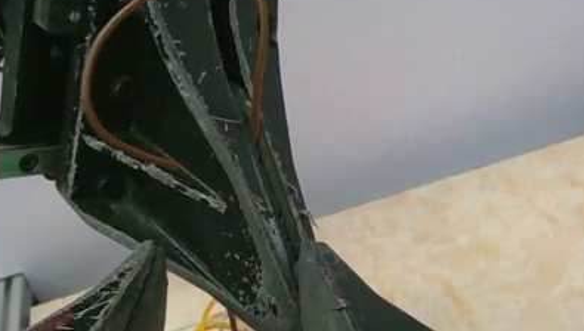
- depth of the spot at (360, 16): 60.7 centimeters
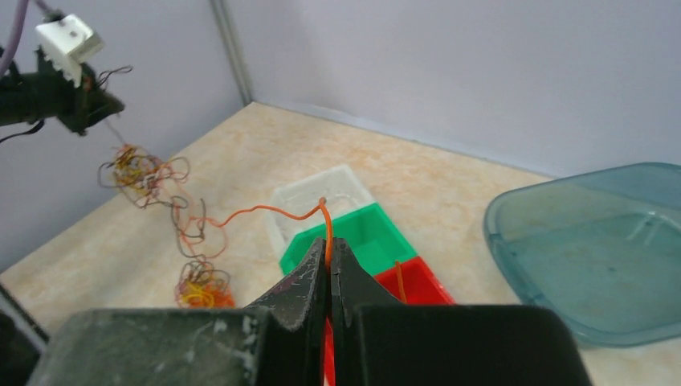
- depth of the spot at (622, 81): 54.4 centimeters
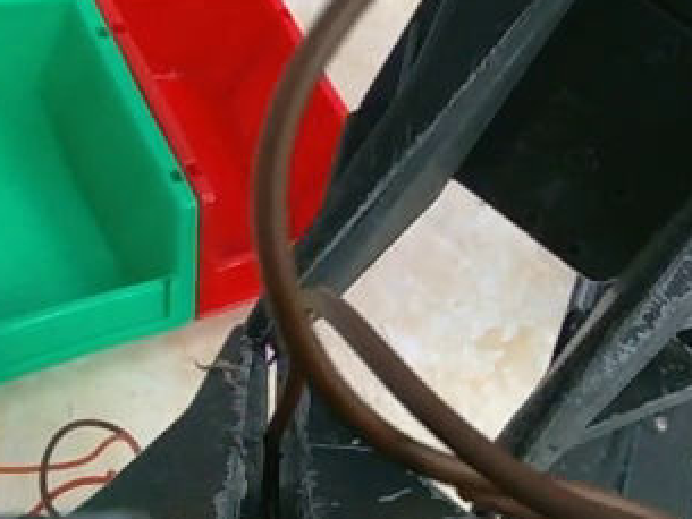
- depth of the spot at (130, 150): 47.9 centimeters
